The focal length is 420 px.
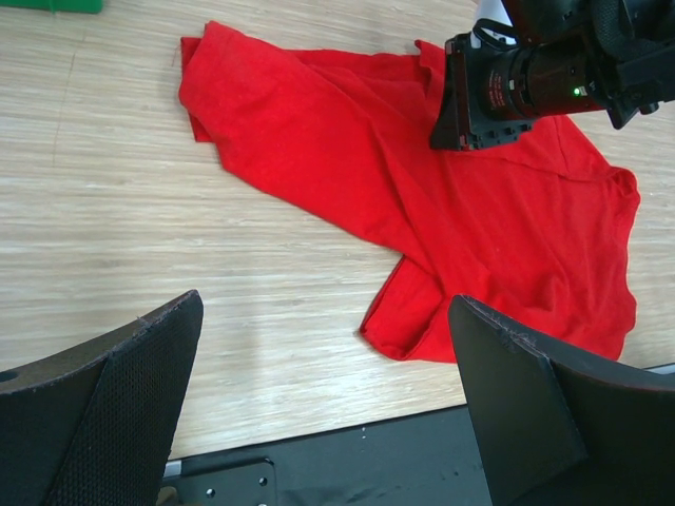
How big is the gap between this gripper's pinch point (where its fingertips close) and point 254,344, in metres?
0.220

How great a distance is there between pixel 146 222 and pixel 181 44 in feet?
0.559

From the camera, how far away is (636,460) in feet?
0.206

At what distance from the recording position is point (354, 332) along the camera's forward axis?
0.386 meters

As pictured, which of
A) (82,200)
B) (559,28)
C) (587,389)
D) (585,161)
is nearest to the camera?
(587,389)

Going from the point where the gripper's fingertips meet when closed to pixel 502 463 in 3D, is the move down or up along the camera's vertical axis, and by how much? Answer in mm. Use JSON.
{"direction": "down", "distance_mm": 36}

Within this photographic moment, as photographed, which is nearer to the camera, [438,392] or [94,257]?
[94,257]

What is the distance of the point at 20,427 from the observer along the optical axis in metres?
0.062

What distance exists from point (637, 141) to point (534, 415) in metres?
0.690

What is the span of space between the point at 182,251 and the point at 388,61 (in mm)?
305

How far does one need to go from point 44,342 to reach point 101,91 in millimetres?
207

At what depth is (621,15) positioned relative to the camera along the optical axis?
0.239 meters

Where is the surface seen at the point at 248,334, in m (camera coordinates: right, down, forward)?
(-0.076, 0.067, 0.351)

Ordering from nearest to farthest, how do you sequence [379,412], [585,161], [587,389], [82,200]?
1. [587,389]
2. [82,200]
3. [379,412]
4. [585,161]

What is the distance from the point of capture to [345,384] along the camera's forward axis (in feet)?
1.224

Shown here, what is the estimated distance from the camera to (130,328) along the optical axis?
0.356 feet

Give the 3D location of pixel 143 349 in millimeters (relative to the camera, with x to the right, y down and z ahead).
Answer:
(-48, 23, 102)

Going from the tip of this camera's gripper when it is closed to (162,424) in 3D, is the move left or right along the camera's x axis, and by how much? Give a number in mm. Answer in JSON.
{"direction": "left", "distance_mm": 46}

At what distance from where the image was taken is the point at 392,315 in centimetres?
40.1

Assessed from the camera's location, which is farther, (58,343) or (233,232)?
(233,232)

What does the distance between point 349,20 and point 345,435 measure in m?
0.431

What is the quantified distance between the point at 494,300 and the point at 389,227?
0.141m

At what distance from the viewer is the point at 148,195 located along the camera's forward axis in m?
0.343

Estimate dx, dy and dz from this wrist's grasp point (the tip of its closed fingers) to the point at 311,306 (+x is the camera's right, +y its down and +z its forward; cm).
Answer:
(-2.1, 2.8, 22.7)

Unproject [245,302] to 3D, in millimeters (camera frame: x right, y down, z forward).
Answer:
(-80, 40, 355)

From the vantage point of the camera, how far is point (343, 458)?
1.171 ft

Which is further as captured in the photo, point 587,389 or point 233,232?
point 233,232
